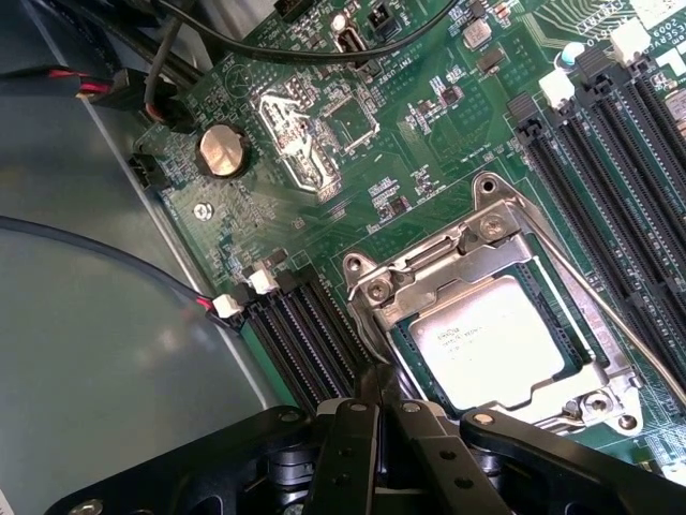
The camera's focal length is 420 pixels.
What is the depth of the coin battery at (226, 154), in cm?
16.3
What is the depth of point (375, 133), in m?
0.15
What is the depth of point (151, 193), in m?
0.18
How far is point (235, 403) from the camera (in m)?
0.17
